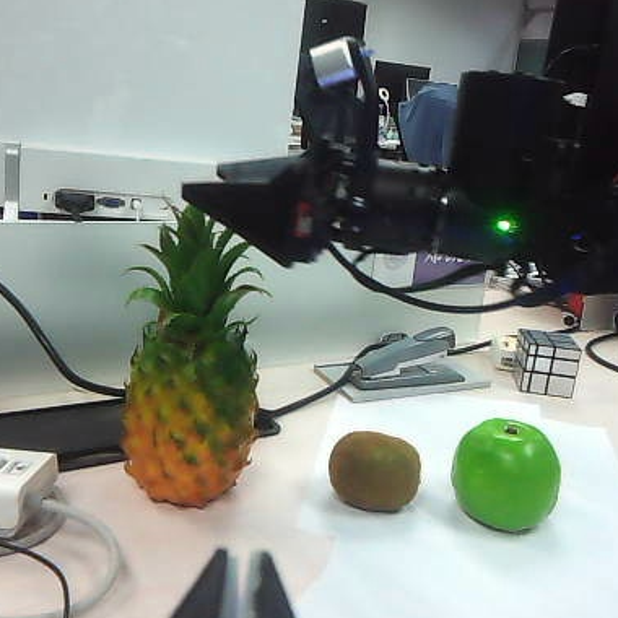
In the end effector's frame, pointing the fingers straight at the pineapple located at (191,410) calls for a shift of 8.1 cm left and 25.9 cm down.
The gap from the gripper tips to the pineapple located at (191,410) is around 43.3 cm.
